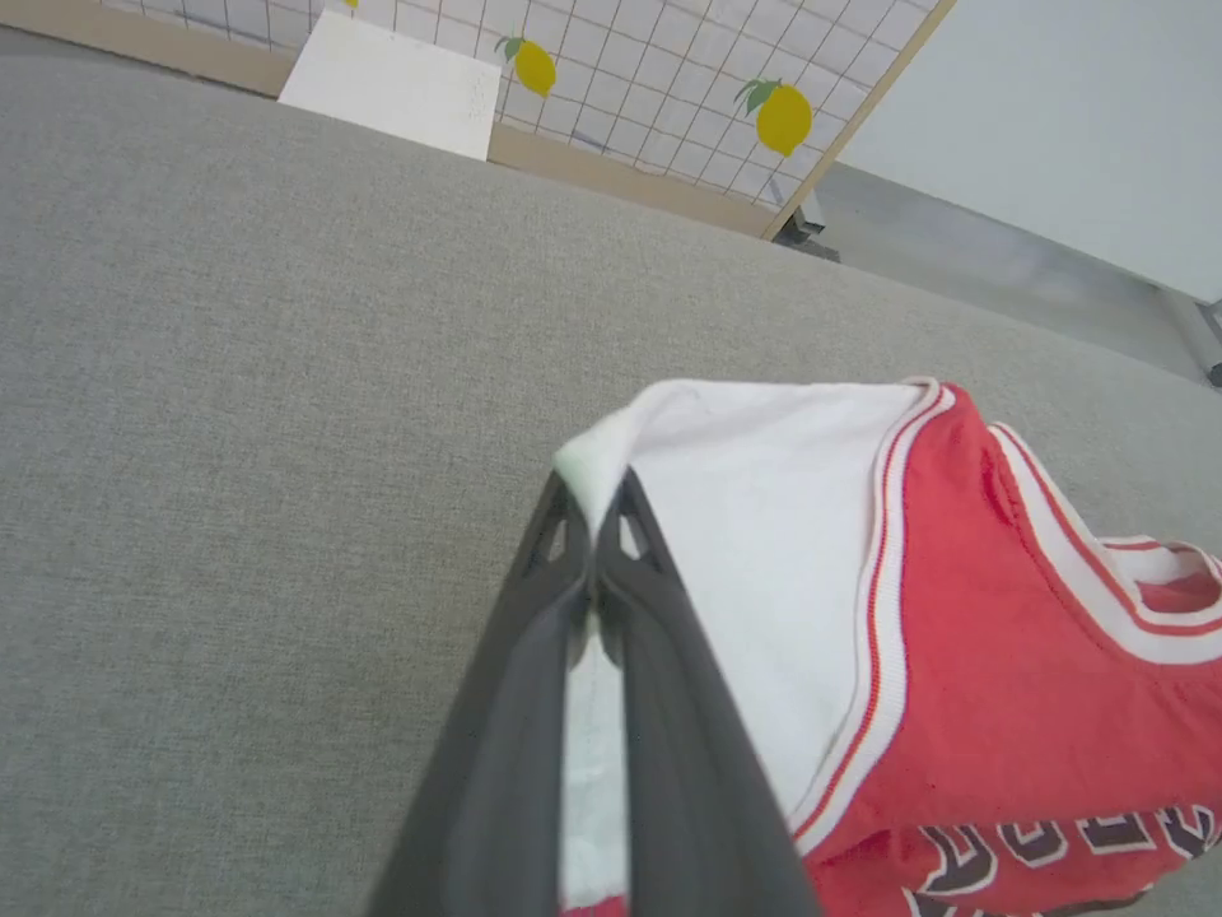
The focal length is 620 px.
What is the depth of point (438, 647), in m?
0.220
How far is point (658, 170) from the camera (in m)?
0.892
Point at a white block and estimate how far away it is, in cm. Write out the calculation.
Pixel: (393, 82)
Edge pixels: (301, 54), (494, 110)
Span in the image = sqrt((494 - 301)^2 + (110 - 54)^2) = 201 px
Real span: about 22.0 cm
Distance = focal length * real span / span in the image = 620 * 22.0 / 201 = 67.9 cm
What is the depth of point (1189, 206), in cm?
111.5
